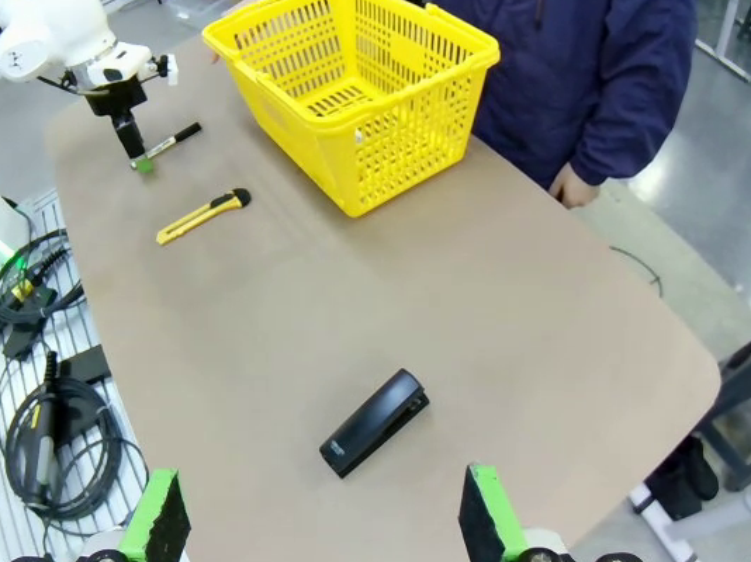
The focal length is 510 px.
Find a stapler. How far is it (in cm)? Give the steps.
Pixel: (373, 420)
Endpoints: (328, 463), (418, 382)
Size in the image = √((418 − 328)² + (463 − 382)²) = 121 px
Actual size ≈ 11.2 cm
Depth = focal length × actual size / size in the image = 510 × 11.2 / 121 = 47.2 cm
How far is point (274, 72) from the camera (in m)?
0.73
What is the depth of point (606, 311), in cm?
51.9
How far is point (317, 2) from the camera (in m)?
0.69
